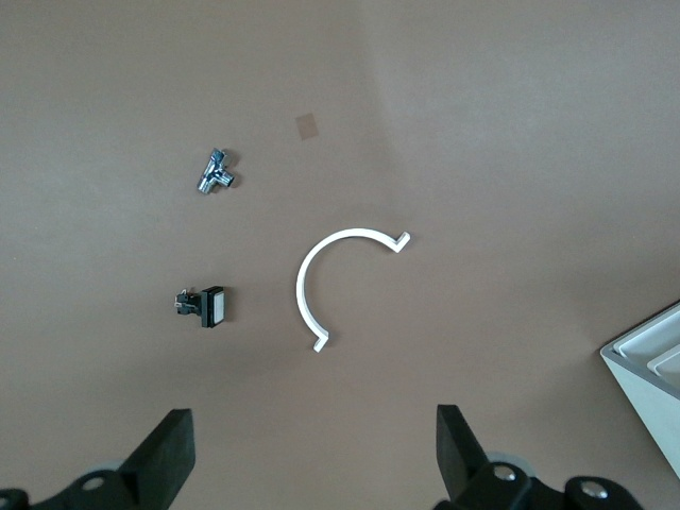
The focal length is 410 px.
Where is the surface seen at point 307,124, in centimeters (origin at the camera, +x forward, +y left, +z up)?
(52.9, 4.6, 17.3)

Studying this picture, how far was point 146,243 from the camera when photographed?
55.7cm

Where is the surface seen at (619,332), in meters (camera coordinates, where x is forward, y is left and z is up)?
(0.562, -0.381, -0.100)

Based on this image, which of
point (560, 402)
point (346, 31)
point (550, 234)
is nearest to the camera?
point (346, 31)

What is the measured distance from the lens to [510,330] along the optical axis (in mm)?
565

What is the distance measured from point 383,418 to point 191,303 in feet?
1.023

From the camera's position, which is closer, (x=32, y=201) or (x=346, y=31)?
(x=346, y=31)

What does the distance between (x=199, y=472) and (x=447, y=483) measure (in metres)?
0.585

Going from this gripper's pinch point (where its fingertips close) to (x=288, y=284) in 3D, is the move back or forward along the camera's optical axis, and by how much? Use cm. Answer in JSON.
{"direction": "forward", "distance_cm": 39.7}

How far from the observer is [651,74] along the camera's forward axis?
20.12 inches

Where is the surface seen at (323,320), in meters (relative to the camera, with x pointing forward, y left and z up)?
(0.568, 0.027, -0.083)

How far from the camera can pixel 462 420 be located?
0.136m

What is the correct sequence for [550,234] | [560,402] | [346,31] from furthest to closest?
[560,402], [550,234], [346,31]

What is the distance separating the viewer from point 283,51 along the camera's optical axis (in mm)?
515

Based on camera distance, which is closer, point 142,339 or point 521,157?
point 521,157

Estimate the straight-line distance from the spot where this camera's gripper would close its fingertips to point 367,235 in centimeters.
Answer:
37.7

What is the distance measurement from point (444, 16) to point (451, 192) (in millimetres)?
217

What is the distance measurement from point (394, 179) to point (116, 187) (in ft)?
1.214

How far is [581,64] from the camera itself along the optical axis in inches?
20.12

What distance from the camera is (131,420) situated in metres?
0.596

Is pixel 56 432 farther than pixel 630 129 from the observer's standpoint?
Yes

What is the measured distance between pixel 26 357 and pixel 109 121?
1.174 feet

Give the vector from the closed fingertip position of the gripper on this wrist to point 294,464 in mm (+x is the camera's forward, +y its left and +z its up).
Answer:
(438, 61, -239)

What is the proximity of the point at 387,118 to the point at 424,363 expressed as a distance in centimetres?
33.5

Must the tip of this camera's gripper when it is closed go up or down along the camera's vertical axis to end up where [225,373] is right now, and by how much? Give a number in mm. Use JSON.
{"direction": "down", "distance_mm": 99}

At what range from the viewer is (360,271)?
0.556 m

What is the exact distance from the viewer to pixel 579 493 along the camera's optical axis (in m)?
0.093
